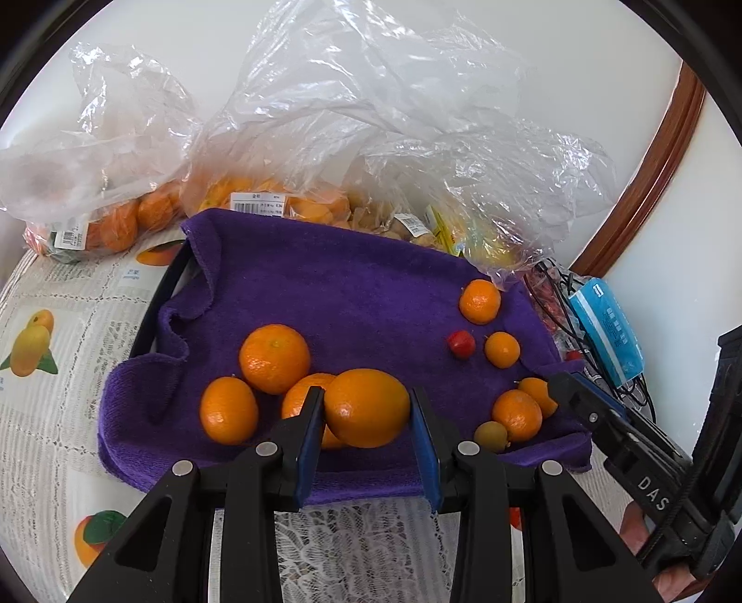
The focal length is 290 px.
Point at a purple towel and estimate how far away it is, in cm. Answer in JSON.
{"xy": [372, 302], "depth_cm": 24.5}
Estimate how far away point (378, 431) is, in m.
0.100
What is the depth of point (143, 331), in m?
0.128
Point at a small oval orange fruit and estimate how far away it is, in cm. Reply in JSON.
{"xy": [227, 413], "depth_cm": 12.3}
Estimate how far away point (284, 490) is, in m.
0.064
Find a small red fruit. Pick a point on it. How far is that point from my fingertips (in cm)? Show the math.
Where the fingertips would meet: pixel (366, 396), depth ~ 13.1 cm
Small red fruit: pixel (462, 344), depth ~ 22.9 cm
Forward = object depth - fingertip depth = 22.9 - 13.1 = 9.8 cm
Right of the fingertips ~ 8.0 cm
Down from the fingertips ~ -1.6 cm
Distance = sqrt(forward**2 + right**2 + down**2) = sqrt(9.8**2 + 8.0**2 + (-1.6)**2) = 12.8 cm
